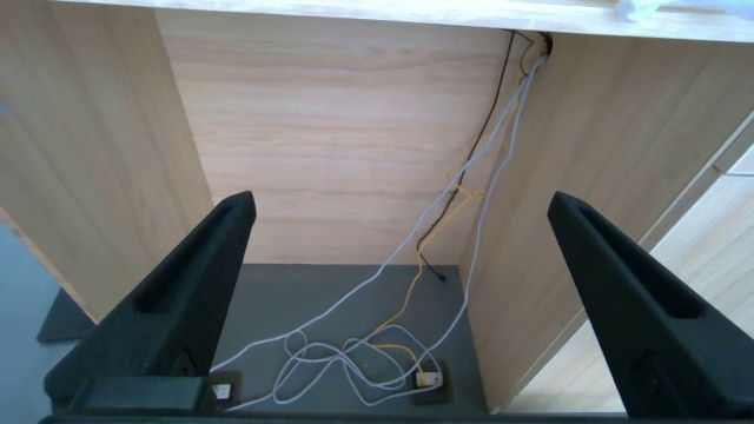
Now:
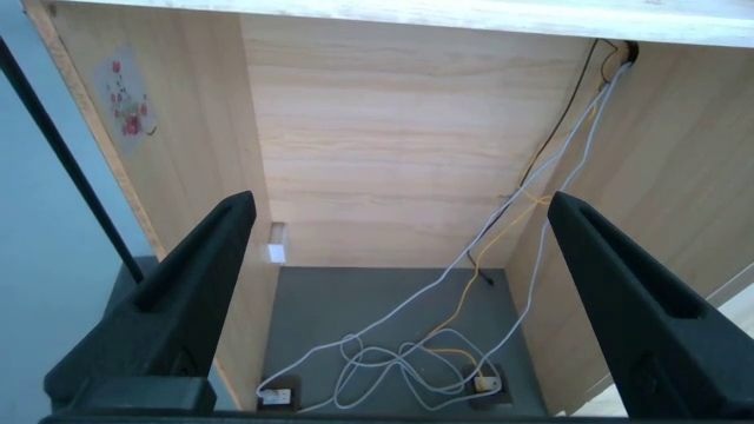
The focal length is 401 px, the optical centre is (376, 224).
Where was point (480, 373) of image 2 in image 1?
[419, 369]
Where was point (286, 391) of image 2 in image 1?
[226, 386]
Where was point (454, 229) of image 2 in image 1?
[401, 225]
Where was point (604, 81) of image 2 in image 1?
[524, 75]
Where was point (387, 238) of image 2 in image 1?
[335, 234]
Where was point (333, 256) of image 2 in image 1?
[284, 252]
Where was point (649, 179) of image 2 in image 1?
[561, 170]
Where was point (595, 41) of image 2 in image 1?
[512, 34]
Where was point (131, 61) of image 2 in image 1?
out of view
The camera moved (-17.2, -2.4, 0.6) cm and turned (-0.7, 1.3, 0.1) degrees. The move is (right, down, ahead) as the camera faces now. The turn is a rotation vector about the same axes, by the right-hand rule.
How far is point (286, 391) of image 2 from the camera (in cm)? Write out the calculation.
Match in image 1: (226, 386)
Lens distortion: small
With the camera's turn undone = (226, 386) rotated by (0.7, -1.3, -0.1) degrees = (217, 382)
Shift in x = 217 - 286 = -69 px
Pixels from centre = 217 - 376 = -159 px
Depth = (focal length * move right - pixels from centre * move ahead) / shift = (401 * (-17.2) - (-159) * 0.6) / (-69) = (-6897.2 - (-95.4)) / (-69) = -6801.8 / (-69) = 98.6 cm
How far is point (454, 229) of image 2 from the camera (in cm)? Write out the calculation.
Match in image 1: (401, 225)
Lens distortion: small
With the camera's turn undone = (401, 225) rotated by (0.7, -1.3, -0.1) degrees = (392, 220)
Shift in x = 392 - 454 = -62 px
Pixels from centre = 392 - 376 = 16 px
Depth = (focal length * move right - pixels from centre * move ahead) / shift = (401 * (-17.2) - 16 * 0.6) / (-62) = (-6897.2 - 9.6) / (-62) = -6906.8 / (-62) = 111.4 cm
